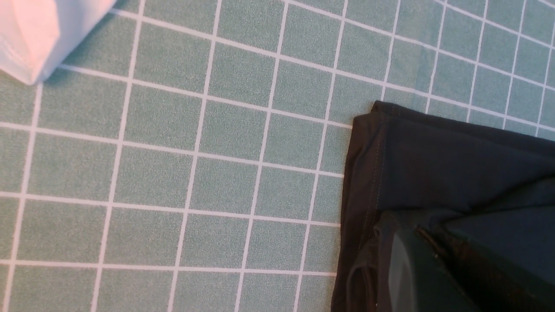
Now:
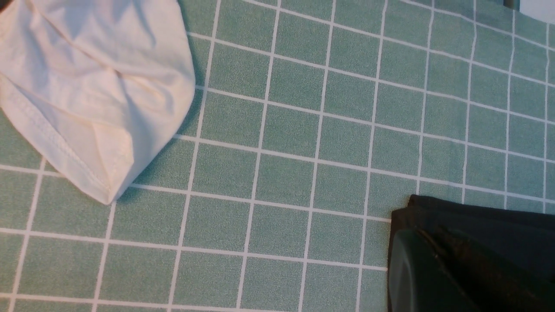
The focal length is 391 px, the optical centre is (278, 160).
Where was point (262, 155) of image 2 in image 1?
[217, 44]
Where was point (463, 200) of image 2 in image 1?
[427, 110]
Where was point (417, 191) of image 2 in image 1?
[382, 98]
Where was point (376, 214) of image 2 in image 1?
[337, 120]
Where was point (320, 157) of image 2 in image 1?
[282, 52]
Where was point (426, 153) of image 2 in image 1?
[395, 57]
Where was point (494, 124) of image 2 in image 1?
[468, 32]
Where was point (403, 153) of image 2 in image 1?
[372, 55]
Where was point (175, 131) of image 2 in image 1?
[112, 5]
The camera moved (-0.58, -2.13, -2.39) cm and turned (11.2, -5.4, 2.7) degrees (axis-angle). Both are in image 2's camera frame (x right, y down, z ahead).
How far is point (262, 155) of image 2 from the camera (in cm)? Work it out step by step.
Match in image 1: (217, 44)
Lens distortion: small
Corrected for the turn = (217, 44) rotated by (-11.2, 5.4, -2.7) degrees = (253, 126)
Shift in y = 126 - 155 = -29 px
Pixels from centre = 126 - 160 = -34 px
Depth = (focal length · move down - pixels from centre · move ahead) / shift = (391 · (-2.13) - (-34) · (-2.39)) / (-29) = (-832.83 - 81.26) / (-29) = -914.09 / (-29) = 31.5 cm
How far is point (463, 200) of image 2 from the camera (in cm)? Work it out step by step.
Match in image 1: (427, 110)
Lens distortion: small
Corrected for the turn = (427, 110) rotated by (-11.2, 5.4, -2.7) degrees = (469, 178)
Shift in y = 178 - 200 = -22 px
Pixels from centre = 178 - 160 = 18 px
Depth = (focal length · move down - pixels from centre · move ahead) / shift = (391 · (-2.13) - 18 · (-2.39)) / (-22) = (-832.83 - (-43.02)) / (-22) = -789.81 / (-22) = 35.9 cm
